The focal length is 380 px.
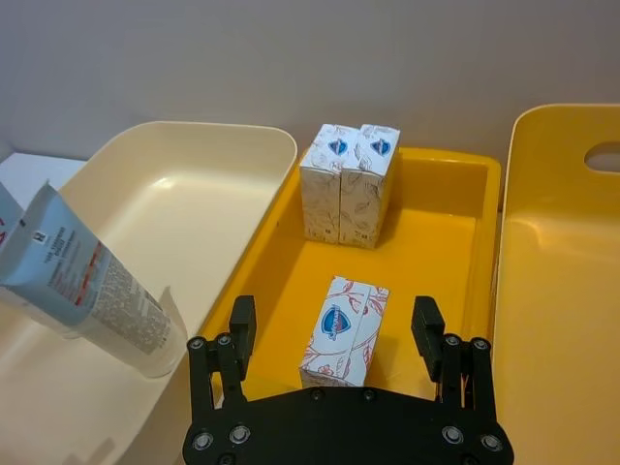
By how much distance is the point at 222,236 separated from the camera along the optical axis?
0.42m

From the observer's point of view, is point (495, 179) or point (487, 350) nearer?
point (487, 350)

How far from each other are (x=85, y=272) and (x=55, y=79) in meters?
0.35

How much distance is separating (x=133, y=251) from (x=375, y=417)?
389mm

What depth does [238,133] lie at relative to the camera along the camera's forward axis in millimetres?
423

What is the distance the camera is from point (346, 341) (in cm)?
20.7

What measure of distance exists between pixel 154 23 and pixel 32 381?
1.163ft

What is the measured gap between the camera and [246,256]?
0.981ft

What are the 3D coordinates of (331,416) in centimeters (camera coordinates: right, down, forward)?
(0.6, 5.5, 11.3)

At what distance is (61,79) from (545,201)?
0.56 m

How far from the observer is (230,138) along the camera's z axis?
0.43 meters

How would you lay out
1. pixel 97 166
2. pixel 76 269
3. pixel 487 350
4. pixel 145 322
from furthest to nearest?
pixel 97 166, pixel 145 322, pixel 76 269, pixel 487 350

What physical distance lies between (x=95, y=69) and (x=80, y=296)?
0.32 meters

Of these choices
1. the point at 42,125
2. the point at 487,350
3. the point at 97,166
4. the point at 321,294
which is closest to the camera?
the point at 487,350

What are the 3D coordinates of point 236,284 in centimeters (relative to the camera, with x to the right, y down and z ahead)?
(-5.6, 3.9, 28.4)

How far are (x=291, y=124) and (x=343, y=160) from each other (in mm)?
108

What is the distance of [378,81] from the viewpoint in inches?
12.80

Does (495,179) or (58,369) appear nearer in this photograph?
(495,179)

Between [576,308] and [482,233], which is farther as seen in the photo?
[576,308]

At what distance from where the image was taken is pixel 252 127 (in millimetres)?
410

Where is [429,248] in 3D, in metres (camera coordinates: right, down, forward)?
(0.112, 0.015, 0.360)

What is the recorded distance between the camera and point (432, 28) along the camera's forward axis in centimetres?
27.8

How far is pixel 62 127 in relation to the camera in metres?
0.54
